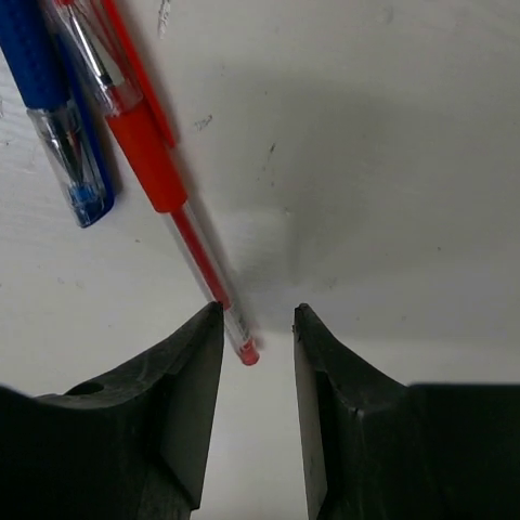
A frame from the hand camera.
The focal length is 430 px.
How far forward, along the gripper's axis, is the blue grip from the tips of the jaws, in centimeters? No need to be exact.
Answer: 1cm
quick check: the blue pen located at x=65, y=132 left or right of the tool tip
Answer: left
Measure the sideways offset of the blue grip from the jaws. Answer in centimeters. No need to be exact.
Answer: left by 5cm
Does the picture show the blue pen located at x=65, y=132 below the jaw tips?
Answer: no
